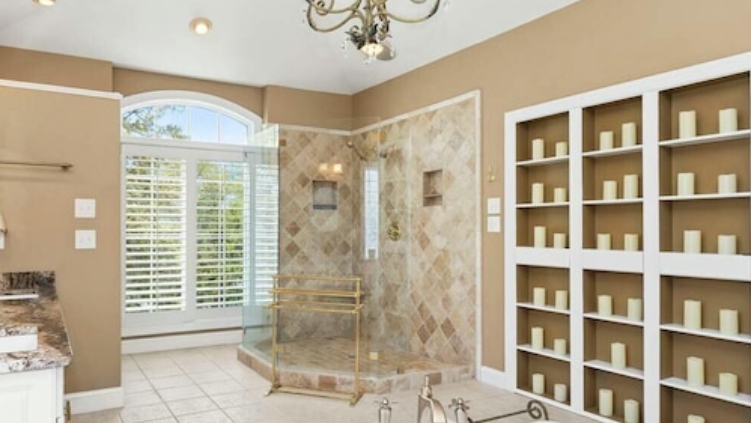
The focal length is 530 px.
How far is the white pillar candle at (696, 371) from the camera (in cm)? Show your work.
Opposite edges: (695, 356), (695, 387)
True span ≈ 17.4 cm
Span in pixels = 387 - 356 = 31 px
Distance from the camera = focal length · true span / span in pixels = 530 · 17.4 / 31 = 297.5 cm
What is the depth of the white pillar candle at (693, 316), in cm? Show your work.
Opposite edges: (692, 299), (692, 329)
True span ≈ 17.0 cm
Span in pixels = 329 - 299 = 30 px
Distance from the camera = focal length · true span / span in pixels = 530 · 17.0 / 30 = 300.3 cm
